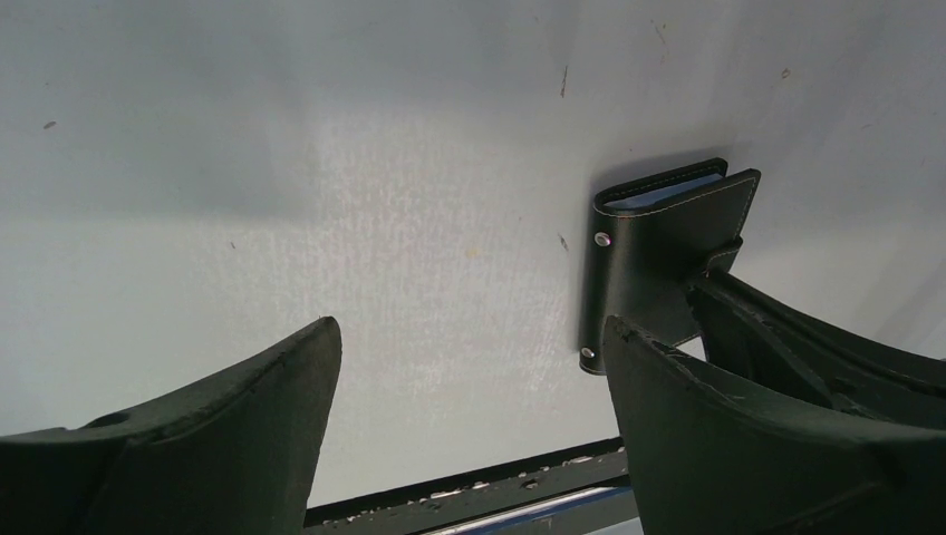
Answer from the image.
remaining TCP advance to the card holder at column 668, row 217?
6 centimeters
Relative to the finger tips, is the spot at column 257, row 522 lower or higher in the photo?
Lower
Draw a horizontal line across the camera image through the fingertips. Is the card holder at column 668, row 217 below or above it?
Above
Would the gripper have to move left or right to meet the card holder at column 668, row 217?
Right
